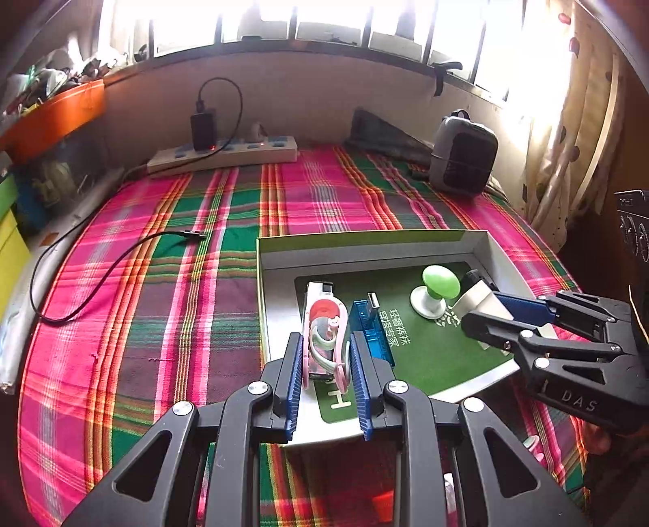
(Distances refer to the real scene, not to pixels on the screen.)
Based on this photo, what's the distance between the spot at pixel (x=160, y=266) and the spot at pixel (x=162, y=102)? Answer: 0.378 m
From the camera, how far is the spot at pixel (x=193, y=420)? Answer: 0.057 m
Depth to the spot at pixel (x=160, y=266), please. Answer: 0.200 m
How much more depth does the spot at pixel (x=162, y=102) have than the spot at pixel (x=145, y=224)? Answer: 0.078 m
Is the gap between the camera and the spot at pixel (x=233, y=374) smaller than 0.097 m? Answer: No
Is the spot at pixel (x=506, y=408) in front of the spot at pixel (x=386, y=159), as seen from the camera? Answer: Yes
